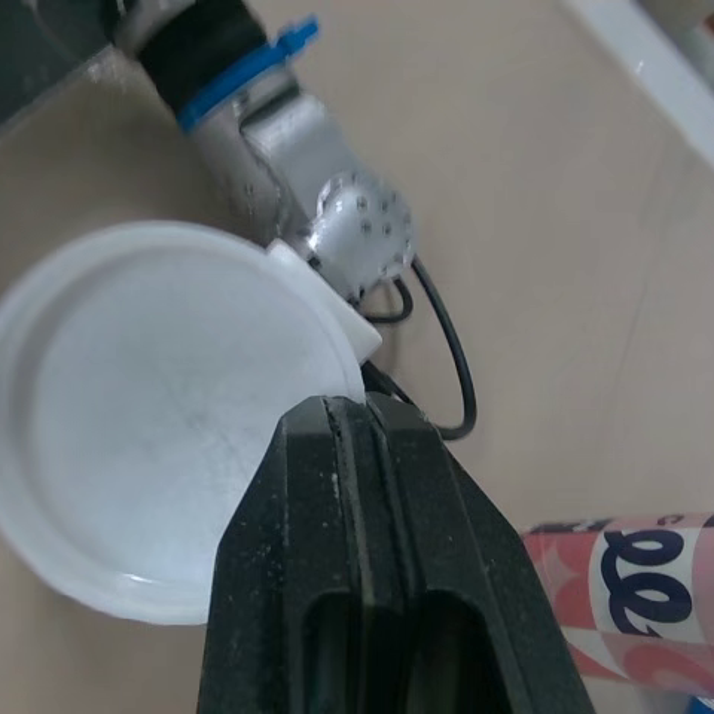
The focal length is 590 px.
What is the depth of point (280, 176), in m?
0.249
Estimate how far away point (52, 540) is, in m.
0.094
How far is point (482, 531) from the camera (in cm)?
6.3
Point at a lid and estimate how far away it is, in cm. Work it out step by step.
Location: (148, 476)
Endpoints: (30, 564), (254, 245)
Span in pixels = √((254 - 30)² + (564 - 245)²) = 390 px
Actual span ≈ 6.3 cm
Depth = focal length · actual span / span in pixels = 590 · 6.3 / 390 = 9.5 cm
